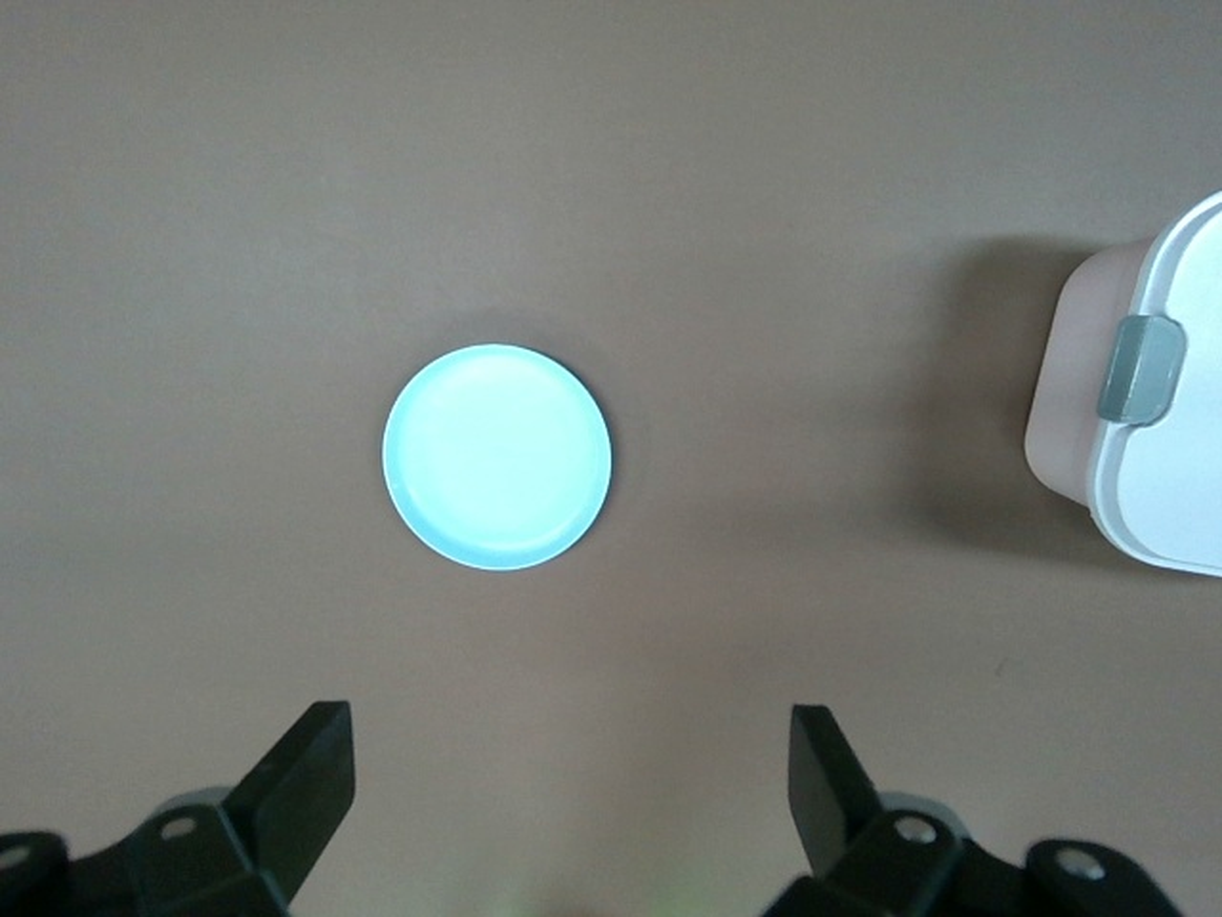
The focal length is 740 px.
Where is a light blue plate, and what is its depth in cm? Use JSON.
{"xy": [499, 444], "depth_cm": 61.4}
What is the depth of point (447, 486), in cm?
62.2
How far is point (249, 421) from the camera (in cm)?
61.8
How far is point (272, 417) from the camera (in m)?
0.617
